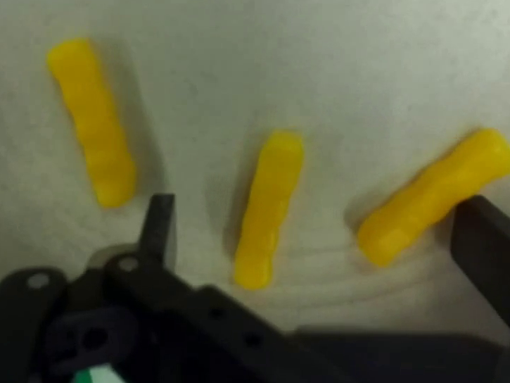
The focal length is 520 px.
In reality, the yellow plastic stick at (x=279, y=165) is 12 millimeters wide.
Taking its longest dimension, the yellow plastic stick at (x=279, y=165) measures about 54 millimeters.
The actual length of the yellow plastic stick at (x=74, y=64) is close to 53 millimeters.
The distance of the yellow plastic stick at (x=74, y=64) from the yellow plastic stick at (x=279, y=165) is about 68 millimeters.
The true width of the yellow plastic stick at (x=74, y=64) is 14 millimeters.
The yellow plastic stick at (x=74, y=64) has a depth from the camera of 151 millimeters.
